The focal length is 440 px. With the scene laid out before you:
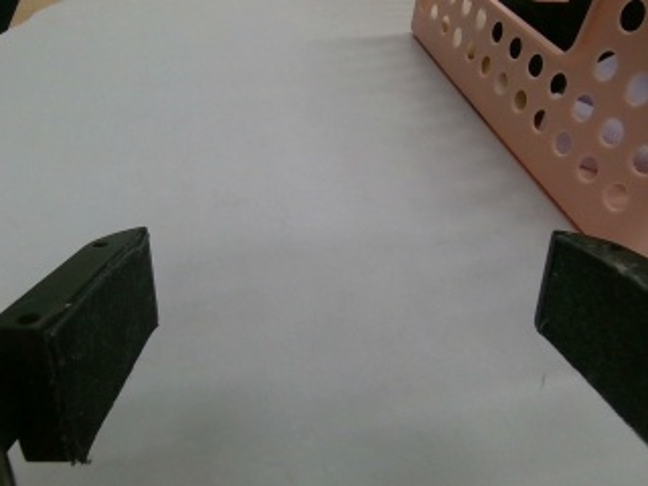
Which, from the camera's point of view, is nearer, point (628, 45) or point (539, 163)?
point (628, 45)

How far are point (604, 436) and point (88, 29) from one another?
30.6cm

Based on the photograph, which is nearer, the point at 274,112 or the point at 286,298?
the point at 286,298

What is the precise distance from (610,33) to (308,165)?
0.111m

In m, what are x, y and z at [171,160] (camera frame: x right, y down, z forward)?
(-0.063, -0.034, 0.178)

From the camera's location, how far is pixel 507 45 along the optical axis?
7.51 inches

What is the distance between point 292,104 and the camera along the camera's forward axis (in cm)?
21.5

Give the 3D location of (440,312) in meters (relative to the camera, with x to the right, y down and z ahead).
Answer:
(0.037, 0.022, 0.141)

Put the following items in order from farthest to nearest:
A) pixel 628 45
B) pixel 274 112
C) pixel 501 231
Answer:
pixel 274 112
pixel 501 231
pixel 628 45

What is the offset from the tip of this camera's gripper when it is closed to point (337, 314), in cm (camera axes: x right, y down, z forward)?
(0.0, 1.5, 2.4)

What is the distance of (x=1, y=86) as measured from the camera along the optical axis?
201 mm

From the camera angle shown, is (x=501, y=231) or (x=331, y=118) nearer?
(x=501, y=231)

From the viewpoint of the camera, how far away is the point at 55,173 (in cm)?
16.6

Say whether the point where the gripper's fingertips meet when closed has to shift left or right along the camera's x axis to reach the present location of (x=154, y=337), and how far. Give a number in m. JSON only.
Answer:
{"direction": "left", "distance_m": 0.053}

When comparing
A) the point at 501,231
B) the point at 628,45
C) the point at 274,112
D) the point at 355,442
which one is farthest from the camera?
the point at 274,112

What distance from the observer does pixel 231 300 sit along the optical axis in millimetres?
137

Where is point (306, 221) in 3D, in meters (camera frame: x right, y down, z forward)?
(-0.007, -0.008, 0.163)

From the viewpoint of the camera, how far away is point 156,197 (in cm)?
16.3

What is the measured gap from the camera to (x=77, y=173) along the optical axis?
0.167 m

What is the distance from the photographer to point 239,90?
220 millimetres

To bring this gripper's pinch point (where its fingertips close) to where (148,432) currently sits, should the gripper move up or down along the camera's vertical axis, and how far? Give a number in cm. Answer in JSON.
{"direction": "down", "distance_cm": 4.1}

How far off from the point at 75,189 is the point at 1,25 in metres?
1.192

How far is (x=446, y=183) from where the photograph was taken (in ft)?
0.606

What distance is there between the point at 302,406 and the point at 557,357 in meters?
0.078

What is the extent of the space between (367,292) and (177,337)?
0.061 m

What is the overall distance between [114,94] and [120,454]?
0.553ft

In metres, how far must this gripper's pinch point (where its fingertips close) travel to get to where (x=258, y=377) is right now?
0.038
